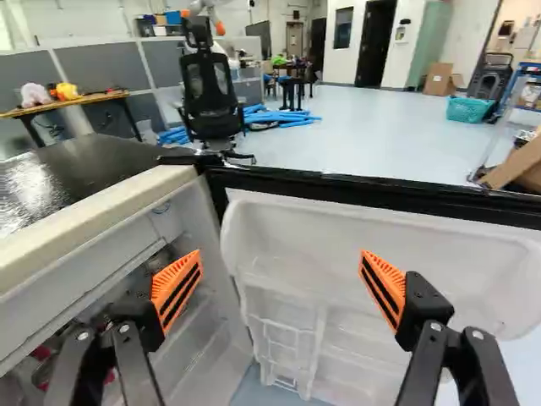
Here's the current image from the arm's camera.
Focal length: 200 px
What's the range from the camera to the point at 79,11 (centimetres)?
392.0 centimetres or so.

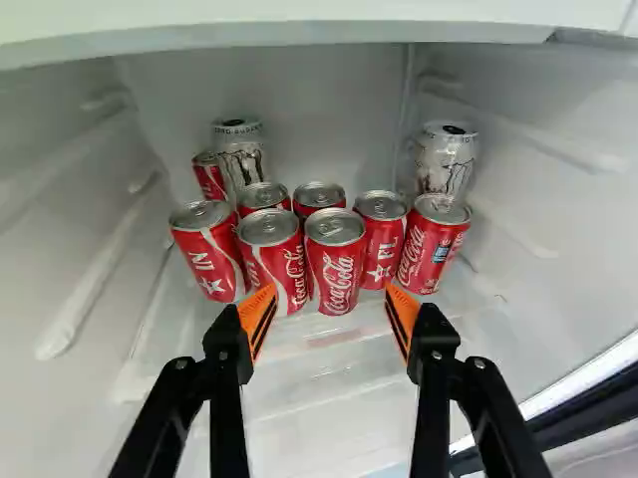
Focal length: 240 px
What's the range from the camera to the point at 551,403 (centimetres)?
24.3 centimetres or so.

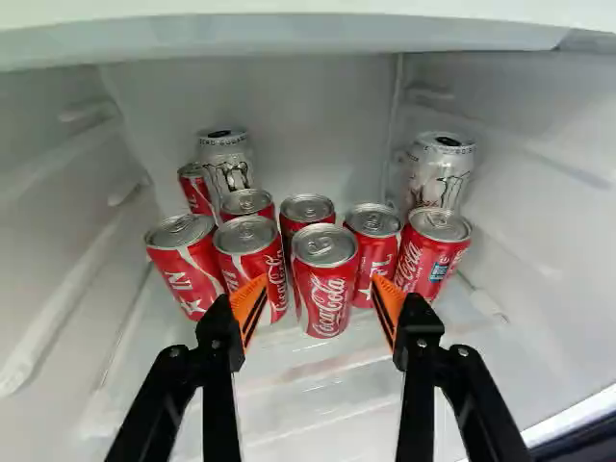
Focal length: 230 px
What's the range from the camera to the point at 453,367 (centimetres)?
11.0 centimetres or so.

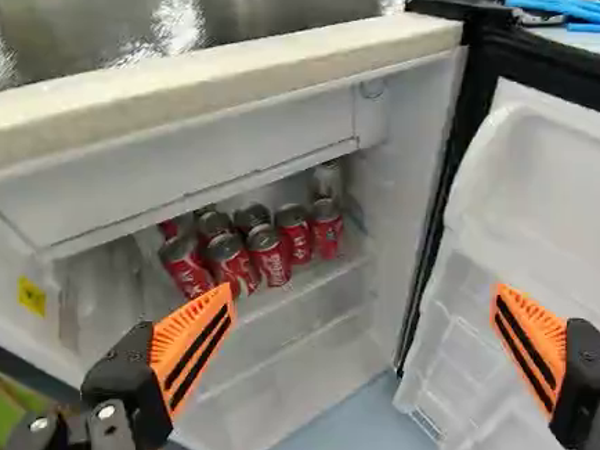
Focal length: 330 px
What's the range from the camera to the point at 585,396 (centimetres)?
9.5 centimetres or so.

